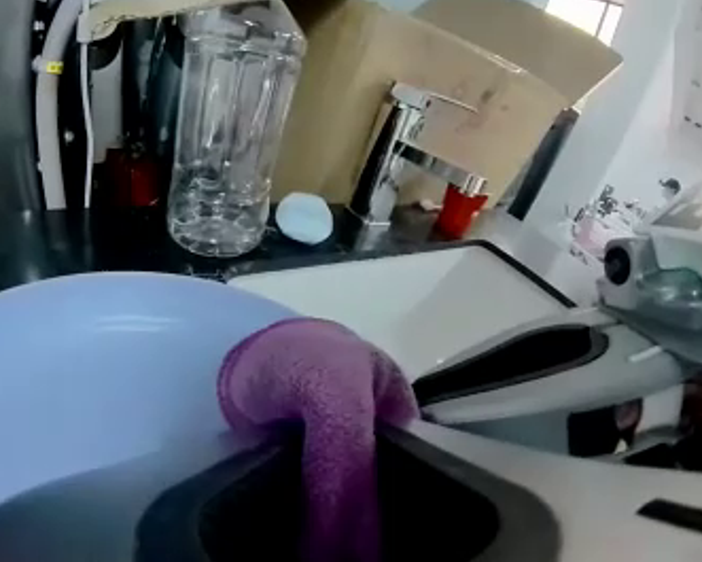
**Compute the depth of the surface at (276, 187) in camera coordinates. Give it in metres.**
About 0.457 m from the camera.

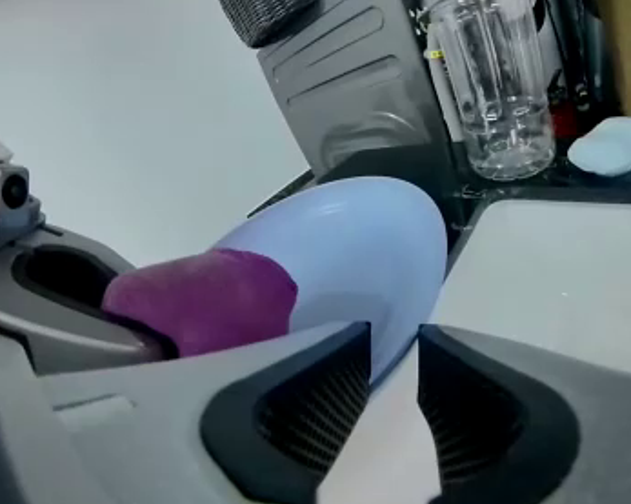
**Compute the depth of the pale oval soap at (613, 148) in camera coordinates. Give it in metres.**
About 0.123 m from the camera.

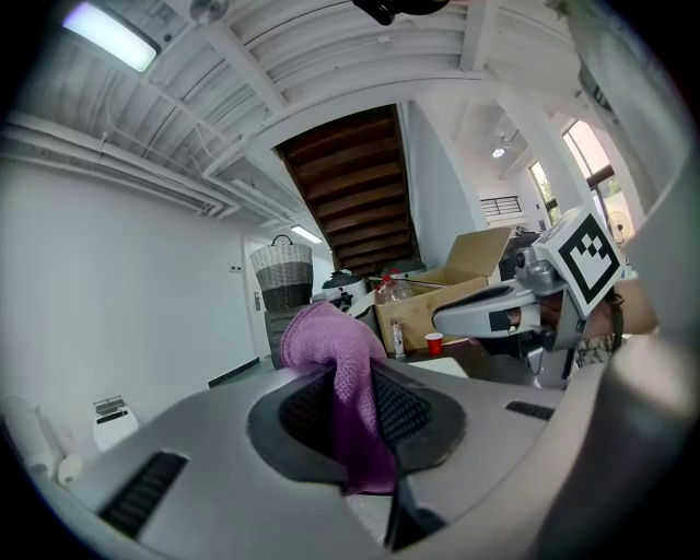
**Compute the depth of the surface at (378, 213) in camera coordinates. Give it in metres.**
About 2.198 m from the camera.

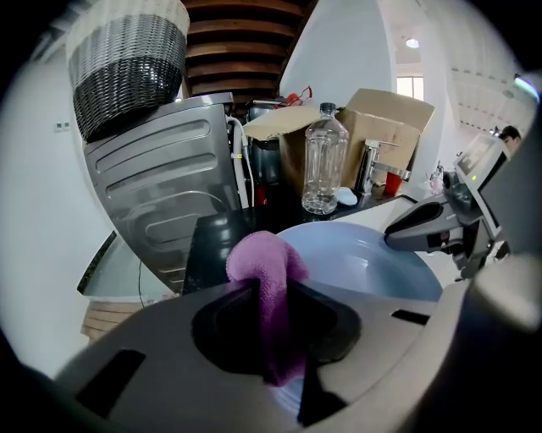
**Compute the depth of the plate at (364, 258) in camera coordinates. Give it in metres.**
About 0.171 m from the camera.

